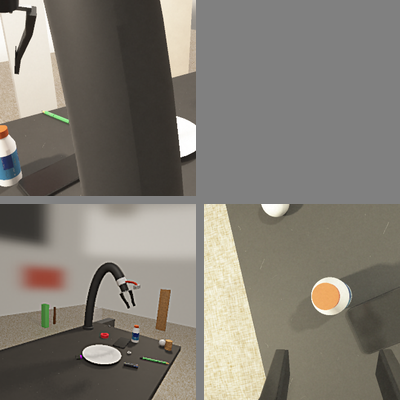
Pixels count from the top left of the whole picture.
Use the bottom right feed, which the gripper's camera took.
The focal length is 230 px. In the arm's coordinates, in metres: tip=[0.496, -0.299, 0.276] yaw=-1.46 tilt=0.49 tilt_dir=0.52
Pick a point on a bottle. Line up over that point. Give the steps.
Bottle: at (331, 296)
Where the gripper would land: (352, 319)
Offset right in the picture ≈ -0.019 m
Offset up in the picture ≈ 0.035 m
Picture right, in the arm's axes = (cos(yaw), sin(yaw)) = (cos(-1.46), sin(-1.46)) = (0.111, -0.994)
Picture up, in the arm's axes = (-sin(yaw), cos(yaw)) = (0.994, 0.111)
Move = offset right · picture right + offset up · picture up = -0.019 · (0.111, -0.994) + 0.035 · (0.994, 0.111) = (0.033, 0.023) m
New position = tip + move = (0.496, -0.299) + (0.033, 0.023) = (0.529, -0.276) m
Length of the move = √(0.033² + 0.023²) = 0.040 m
Lined up before the move (within 0.02 m)? 0.040 ≥ 0.02, so no
